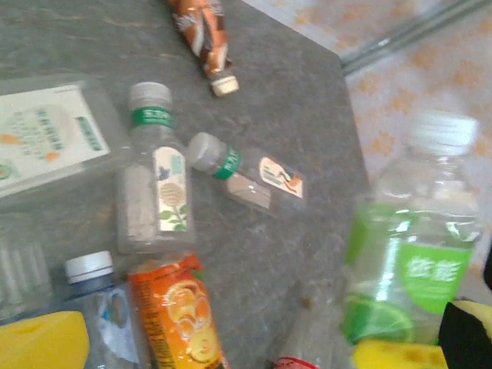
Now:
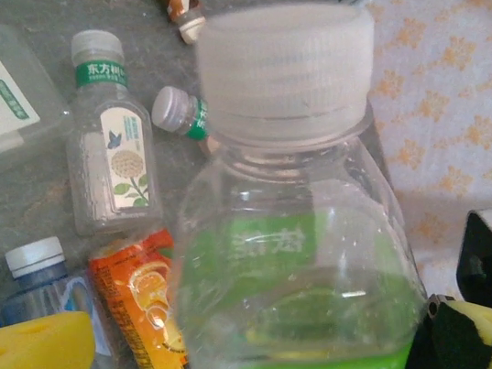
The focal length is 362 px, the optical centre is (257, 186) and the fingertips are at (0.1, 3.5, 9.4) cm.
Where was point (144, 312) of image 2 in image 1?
[175, 324]
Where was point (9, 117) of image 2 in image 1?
[88, 148]
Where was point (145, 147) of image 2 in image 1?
[186, 182]
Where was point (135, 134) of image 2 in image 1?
[179, 170]
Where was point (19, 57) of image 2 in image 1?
[100, 101]
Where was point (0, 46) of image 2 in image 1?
[87, 91]
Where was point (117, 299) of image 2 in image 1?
[153, 311]
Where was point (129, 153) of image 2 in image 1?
[174, 185]
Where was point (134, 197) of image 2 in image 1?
[175, 223]
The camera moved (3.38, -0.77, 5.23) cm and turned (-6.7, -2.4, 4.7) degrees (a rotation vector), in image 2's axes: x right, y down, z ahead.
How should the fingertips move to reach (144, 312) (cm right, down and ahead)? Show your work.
In image 1: (175, 324)
Lens distortion: small
With the camera's turn undone = (175, 324) rotated by (6.7, 2.4, -4.7) degrees = (203, 282)
Parallax in x = 203 - 144 = 59 px
Pixels from centre = 203 - 257 = -54 px
Depth = (focal length * move right - pixels from centre * move ahead) / parallax = (362 * 3.38 - (-54) * 5.23) / 59 = (1223.56 - (-282.42)) / 59 = 1505.98 / 59 = 25.5 cm
Right of the camera = (x - centre x) * depth / focal length = (144 - 257) * 25.5 / 362 = -8.0 cm
Down from the camera = (y - centre y) * depth / focal length = (312 - 186) * 25.5 / 362 = 8.9 cm
Offset = (right, down, depth) - fingertips = (-8.0, 8.9, 25.5) - (0.1, 3.5, 9.4) = (-8.1, 5.4, 16.1) cm
Between the fingers? no
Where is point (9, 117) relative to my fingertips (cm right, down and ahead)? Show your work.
In image 1: (88, 148)
Lens distortion: small
With the camera's turn undone = (88, 148) rotated by (6.7, 2.4, -4.7) degrees = (99, 119)
Parallax in x = 99 - 9 = 90 px
Pixels from centre = 99 - 257 = -158 px
Depth = (focal length * move right - pixels from centre * move ahead) / parallax = (362 * 3.38 - (-158) * 5.23) / 90 = (1223.56 - (-826.34)) / 90 = 2049.9 / 90 = 22.8 cm
Right of the camera ~ -15.8 cm
Down from the camera ~ -4.4 cm
Offset = (right, down, depth) - fingertips = (-15.8, -4.4, 22.8) - (0.1, 3.5, 9.4) = (-15.9, -7.9, 13.4) cm
Between the fingers? no
